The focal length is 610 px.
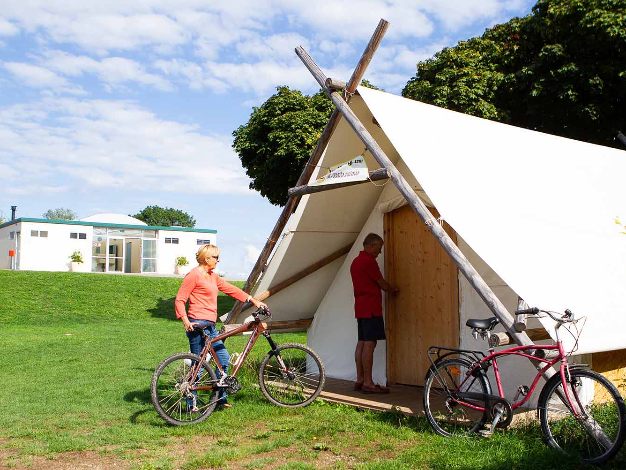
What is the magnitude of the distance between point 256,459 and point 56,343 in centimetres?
959

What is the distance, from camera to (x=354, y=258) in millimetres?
7785

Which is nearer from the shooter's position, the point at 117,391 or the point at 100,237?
the point at 117,391

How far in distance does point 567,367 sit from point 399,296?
126 inches

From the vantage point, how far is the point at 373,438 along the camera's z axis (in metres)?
4.90

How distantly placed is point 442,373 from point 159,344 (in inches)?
351

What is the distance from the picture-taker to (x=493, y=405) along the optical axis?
15.2ft

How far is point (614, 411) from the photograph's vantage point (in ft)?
13.0

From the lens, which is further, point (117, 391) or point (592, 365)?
point (117, 391)

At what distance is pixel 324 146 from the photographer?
6.64m

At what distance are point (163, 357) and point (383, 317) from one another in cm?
515

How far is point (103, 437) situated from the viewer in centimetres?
529

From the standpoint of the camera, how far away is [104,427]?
223 inches

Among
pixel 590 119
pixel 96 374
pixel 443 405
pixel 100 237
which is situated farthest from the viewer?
pixel 100 237

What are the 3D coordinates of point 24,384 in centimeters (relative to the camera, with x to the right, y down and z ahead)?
(-377, 196, 811)

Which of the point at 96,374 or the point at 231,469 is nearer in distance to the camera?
the point at 231,469

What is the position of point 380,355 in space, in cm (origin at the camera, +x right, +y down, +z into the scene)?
(82, 146, 738)

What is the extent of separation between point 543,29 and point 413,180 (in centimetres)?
1261

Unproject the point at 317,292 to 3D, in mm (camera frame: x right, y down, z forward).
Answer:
(63, 783, 8220)

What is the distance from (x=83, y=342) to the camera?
13161mm

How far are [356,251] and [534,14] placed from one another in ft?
44.3

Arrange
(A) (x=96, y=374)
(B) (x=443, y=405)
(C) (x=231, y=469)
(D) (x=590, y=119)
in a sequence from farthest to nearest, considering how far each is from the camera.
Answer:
(D) (x=590, y=119) > (A) (x=96, y=374) > (B) (x=443, y=405) > (C) (x=231, y=469)

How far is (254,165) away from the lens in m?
18.0
